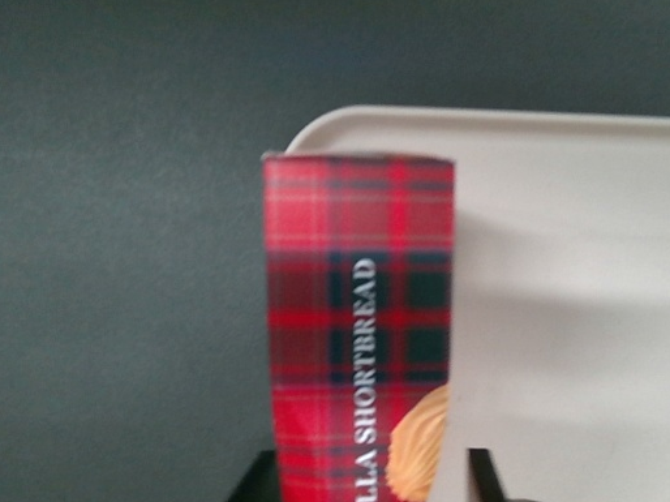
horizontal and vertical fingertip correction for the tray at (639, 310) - 11.6 centimeters to the right; 3.8 centimeters up
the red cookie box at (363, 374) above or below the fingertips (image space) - above
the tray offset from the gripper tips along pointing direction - 6.8 centimeters
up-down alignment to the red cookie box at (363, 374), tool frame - 4.5 centimeters up
